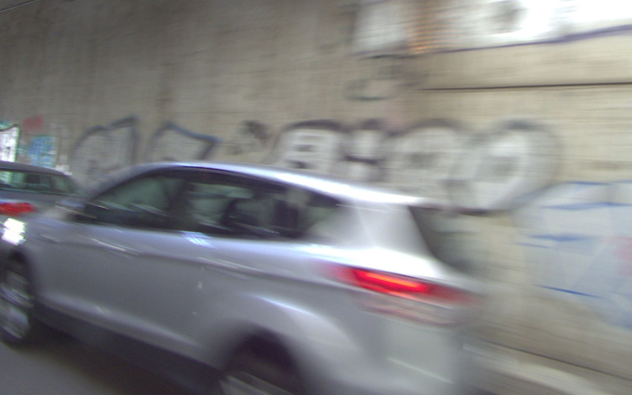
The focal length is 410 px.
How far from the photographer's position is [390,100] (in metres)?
4.67

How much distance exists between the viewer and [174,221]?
275 centimetres

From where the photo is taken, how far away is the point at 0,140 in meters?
10.7

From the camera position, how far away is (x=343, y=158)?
4958mm

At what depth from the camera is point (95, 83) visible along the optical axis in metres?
8.37

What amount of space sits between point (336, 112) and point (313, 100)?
1.38 ft

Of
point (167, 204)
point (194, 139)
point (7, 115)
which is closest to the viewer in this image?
point (167, 204)

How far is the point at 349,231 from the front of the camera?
2114 millimetres

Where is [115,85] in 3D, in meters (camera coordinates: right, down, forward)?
(-3.71, -2.00, 7.98)

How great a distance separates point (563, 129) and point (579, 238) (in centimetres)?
97

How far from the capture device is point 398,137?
4558mm

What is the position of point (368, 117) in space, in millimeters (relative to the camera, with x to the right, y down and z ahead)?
(625, -899, 4807)

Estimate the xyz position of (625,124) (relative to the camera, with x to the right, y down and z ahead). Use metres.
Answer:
(2.67, -0.60, 3.37)

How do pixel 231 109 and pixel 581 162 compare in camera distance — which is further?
pixel 231 109

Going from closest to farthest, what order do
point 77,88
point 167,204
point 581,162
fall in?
point 167,204
point 581,162
point 77,88

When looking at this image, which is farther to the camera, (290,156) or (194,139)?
(194,139)

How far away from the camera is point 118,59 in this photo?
7984 mm

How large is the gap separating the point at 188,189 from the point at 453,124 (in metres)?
2.75

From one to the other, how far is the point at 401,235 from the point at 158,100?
626 centimetres

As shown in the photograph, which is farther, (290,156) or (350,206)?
(290,156)

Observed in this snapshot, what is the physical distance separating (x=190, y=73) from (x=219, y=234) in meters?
4.52

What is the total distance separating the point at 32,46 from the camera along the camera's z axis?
10015 millimetres

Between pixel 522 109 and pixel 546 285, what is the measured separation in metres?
1.62
